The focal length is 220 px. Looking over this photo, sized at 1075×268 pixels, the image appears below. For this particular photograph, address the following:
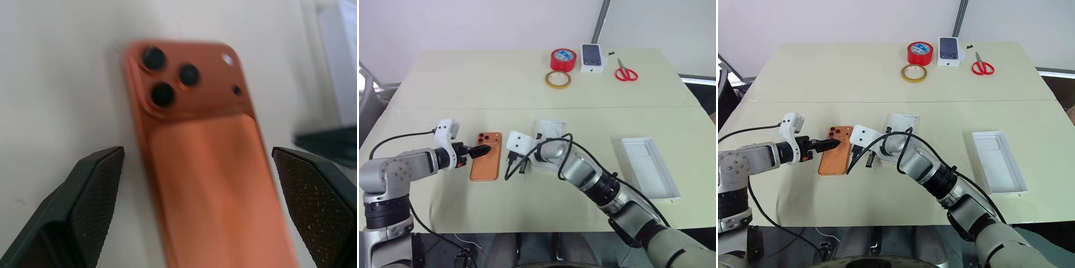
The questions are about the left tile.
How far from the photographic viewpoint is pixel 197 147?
10.7 centimetres

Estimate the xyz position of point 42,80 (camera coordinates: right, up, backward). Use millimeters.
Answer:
(-58, 23, -93)

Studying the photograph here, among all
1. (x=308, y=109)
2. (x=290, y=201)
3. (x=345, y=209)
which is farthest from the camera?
(x=308, y=109)

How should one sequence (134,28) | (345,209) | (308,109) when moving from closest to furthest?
1. (345,209)
2. (134,28)
3. (308,109)

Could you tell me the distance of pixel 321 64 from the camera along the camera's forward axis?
211 millimetres

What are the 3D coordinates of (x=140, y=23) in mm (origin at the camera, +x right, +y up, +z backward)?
(-21, 61, -120)

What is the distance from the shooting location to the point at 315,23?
0.723 ft

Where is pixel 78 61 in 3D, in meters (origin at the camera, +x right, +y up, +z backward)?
(-0.046, 0.034, -0.102)

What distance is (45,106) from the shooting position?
3.60 inches

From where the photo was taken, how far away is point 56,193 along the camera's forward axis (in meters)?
0.061

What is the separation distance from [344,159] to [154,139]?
14.9cm

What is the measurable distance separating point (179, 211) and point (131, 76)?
6.6 centimetres

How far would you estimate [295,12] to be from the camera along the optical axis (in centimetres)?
21.0

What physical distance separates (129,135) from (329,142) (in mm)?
149

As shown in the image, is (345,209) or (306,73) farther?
(306,73)

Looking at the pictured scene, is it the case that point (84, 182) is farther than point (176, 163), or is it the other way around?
point (176, 163)

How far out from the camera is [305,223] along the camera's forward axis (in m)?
0.074

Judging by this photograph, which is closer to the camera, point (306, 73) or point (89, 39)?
point (89, 39)

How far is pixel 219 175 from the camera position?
10.8cm

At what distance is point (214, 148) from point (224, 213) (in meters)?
0.032

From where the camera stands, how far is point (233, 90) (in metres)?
0.129

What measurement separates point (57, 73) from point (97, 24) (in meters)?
0.033
